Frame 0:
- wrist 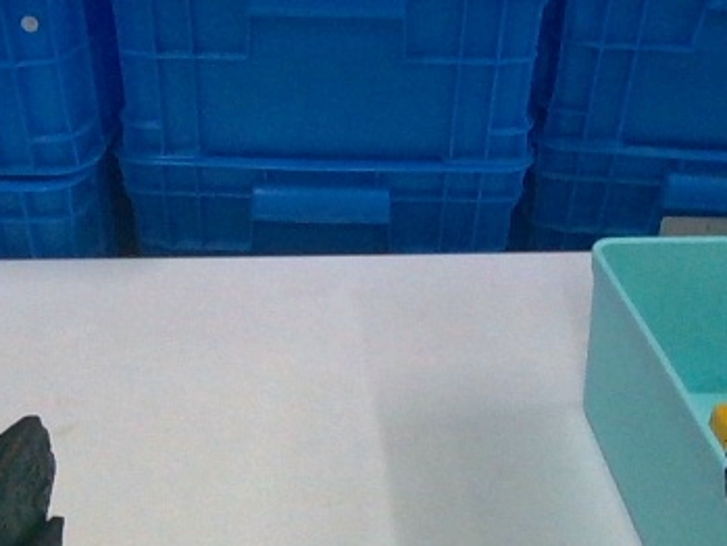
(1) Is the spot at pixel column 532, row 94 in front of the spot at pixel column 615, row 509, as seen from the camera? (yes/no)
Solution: No.
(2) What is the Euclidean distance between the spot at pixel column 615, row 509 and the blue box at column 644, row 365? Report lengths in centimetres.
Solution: 8.7 cm.
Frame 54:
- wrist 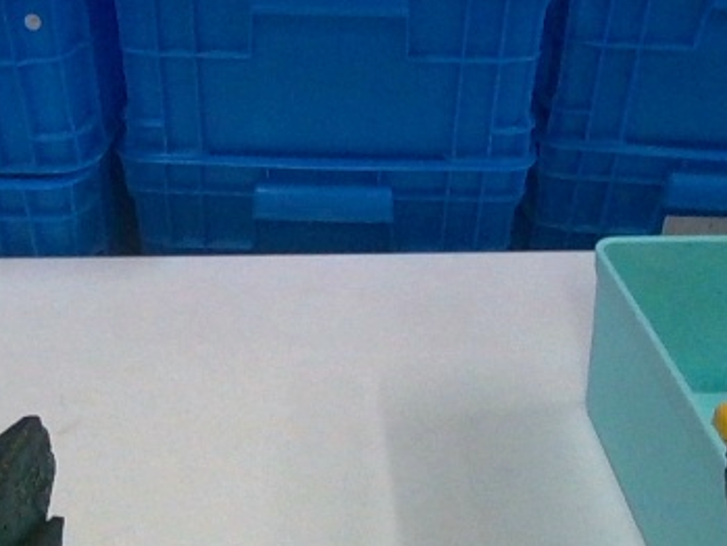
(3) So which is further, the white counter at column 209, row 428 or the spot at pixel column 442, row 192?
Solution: The spot at pixel column 442, row 192.
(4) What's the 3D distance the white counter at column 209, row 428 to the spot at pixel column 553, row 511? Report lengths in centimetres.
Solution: 18.2 cm.
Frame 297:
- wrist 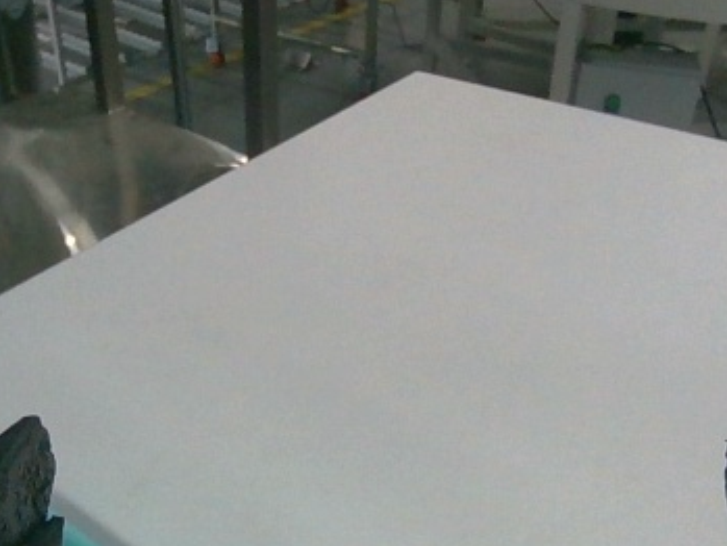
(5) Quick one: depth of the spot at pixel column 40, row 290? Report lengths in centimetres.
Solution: 57.3 cm.
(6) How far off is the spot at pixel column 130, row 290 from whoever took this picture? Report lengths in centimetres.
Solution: 57.7 cm.
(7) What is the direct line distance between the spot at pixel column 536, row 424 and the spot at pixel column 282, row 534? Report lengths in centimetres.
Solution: 15.9 cm.
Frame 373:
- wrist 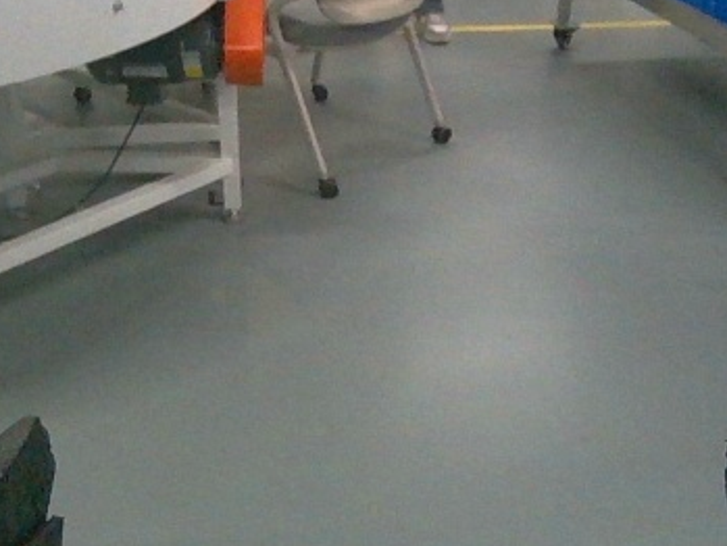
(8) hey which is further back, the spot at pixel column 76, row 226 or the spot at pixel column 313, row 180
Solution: The spot at pixel column 313, row 180.
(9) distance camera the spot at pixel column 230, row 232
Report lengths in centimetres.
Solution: 209.1 cm.
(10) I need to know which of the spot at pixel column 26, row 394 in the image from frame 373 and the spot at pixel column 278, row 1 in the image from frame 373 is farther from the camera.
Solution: The spot at pixel column 278, row 1 in the image from frame 373.
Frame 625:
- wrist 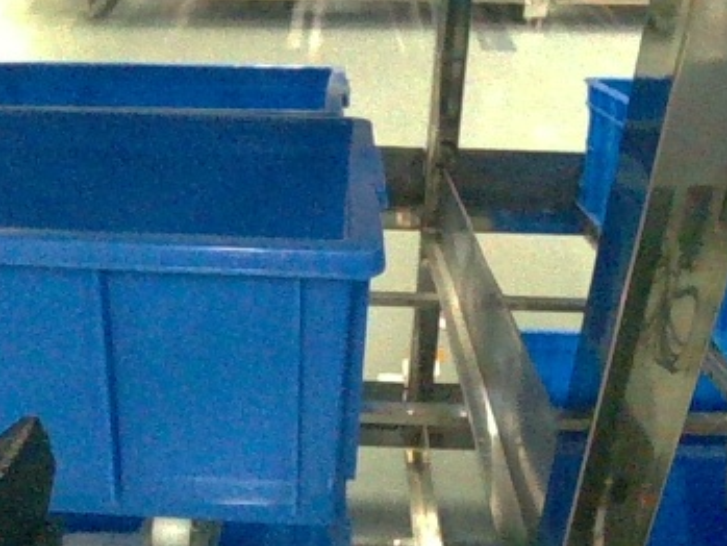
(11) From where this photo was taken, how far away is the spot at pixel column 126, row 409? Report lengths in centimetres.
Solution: 44.6 cm.
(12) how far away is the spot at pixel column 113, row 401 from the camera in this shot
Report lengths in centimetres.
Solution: 43.9 cm.
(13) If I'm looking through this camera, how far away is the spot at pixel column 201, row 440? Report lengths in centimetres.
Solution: 45.3 cm.
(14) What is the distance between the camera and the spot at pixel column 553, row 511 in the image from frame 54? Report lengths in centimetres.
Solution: 41.3 cm.
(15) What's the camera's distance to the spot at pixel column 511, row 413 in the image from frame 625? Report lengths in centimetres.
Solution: 62.3 cm.
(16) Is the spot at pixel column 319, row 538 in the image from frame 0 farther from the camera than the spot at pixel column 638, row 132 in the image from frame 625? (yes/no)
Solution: Yes.
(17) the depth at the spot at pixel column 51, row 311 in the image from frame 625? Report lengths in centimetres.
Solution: 42.0 cm.
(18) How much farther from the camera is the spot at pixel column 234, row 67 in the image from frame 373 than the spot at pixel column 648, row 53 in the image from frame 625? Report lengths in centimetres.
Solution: 146.5 cm.
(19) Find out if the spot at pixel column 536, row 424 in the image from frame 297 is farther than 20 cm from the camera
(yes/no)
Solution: Yes.
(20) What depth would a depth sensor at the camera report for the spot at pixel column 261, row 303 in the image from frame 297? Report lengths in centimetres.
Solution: 57.1 cm.
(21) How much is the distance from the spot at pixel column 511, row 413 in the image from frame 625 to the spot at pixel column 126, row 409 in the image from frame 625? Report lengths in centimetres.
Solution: 29.4 cm.
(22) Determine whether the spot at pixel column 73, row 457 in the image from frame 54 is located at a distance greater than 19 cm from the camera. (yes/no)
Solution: Yes.
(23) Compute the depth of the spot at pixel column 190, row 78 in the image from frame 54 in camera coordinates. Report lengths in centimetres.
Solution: 58.5 cm.
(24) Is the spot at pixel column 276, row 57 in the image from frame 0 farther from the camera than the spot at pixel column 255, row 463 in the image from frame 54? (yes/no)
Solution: Yes.
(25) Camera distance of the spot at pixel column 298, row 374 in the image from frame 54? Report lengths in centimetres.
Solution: 49.8 cm.
